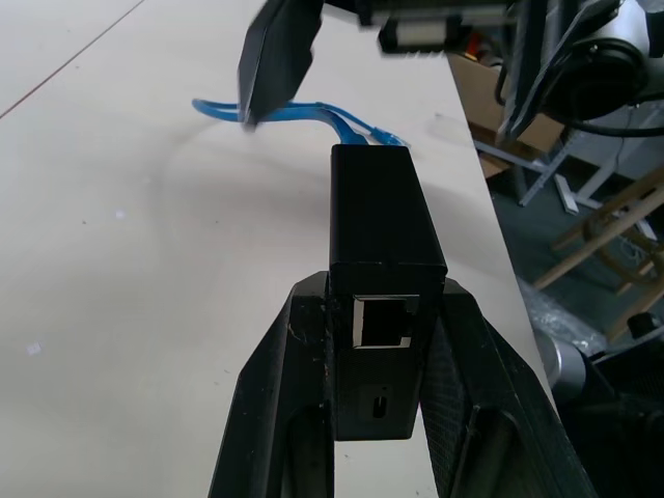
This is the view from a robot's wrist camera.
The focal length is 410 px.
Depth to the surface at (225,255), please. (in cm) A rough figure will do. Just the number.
24
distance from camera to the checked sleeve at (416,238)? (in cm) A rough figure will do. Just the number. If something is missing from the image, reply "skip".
skip
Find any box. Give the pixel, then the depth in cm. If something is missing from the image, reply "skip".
(382,249), 8cm
